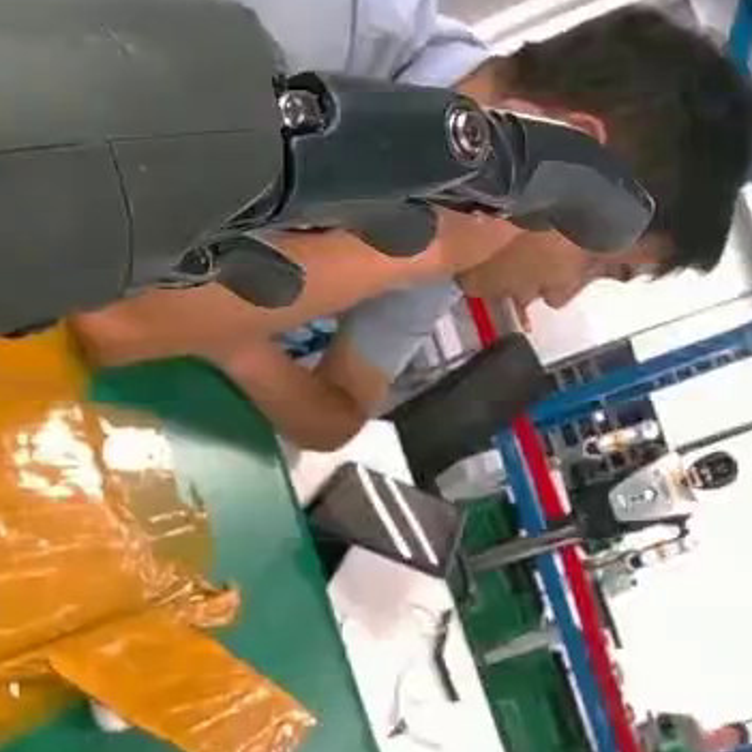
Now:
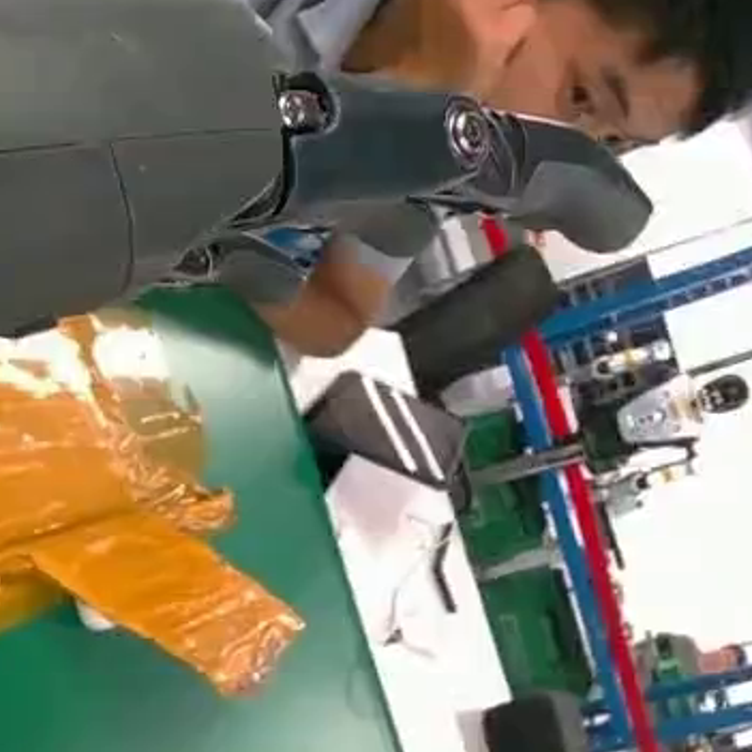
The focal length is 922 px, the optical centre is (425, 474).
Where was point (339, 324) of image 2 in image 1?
[338, 419]
